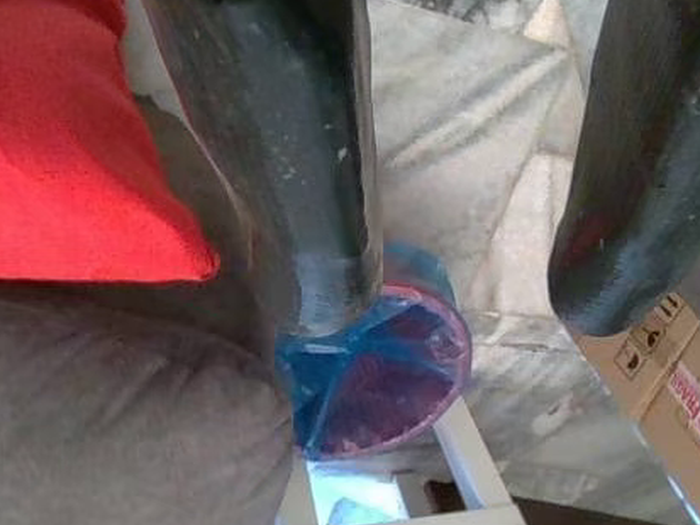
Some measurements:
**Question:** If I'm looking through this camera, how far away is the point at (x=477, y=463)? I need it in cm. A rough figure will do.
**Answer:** 98cm

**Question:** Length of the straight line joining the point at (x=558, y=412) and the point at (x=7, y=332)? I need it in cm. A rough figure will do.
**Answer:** 116cm

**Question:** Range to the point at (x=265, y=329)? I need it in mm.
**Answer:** 467mm

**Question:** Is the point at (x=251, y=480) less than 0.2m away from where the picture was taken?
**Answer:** No

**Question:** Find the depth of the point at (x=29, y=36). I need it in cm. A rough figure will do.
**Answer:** 37cm

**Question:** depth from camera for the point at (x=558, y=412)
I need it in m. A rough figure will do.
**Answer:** 1.30m

